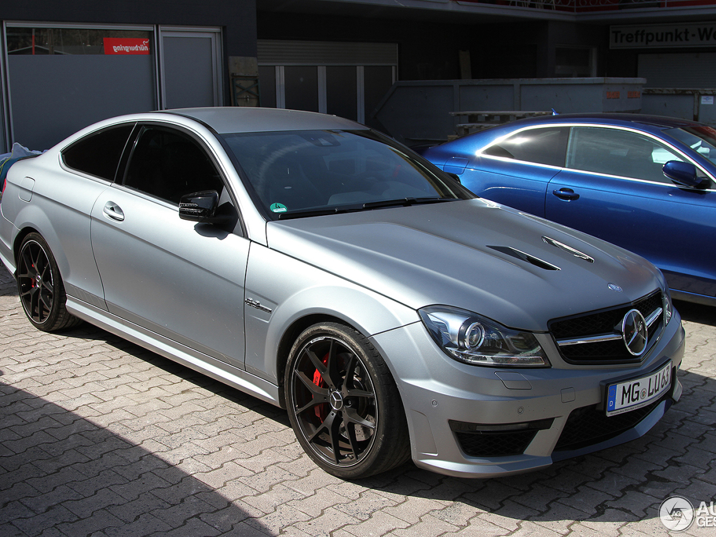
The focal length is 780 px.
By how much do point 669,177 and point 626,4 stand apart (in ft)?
61.9

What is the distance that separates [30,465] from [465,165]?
185 inches

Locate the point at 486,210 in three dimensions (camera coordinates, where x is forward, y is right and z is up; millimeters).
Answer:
(4572, 751, 339)

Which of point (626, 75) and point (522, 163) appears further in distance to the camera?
point (626, 75)

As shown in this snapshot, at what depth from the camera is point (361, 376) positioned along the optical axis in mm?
3407

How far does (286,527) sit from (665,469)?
1.84m

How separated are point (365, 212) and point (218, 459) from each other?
1.48 m

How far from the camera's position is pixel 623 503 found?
3.41m

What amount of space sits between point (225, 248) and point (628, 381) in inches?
79.5

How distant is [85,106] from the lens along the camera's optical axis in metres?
11.8

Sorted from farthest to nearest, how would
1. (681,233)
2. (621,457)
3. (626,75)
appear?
(626,75) > (681,233) > (621,457)

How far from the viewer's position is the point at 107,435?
4019mm

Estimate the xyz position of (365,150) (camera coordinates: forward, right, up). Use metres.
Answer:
(4.76, 0.05, 0.72)

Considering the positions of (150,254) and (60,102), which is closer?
(150,254)

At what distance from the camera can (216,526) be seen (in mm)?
3173

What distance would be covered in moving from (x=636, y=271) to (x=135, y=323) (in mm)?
2835

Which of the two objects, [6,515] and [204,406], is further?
[204,406]

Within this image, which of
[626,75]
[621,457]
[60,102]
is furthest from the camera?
[626,75]

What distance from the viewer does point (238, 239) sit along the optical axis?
394 cm

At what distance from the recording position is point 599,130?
6.53 meters

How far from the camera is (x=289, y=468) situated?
3688 millimetres

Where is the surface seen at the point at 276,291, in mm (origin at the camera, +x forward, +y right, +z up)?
(3689, -388, -110)

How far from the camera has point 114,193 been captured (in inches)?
187
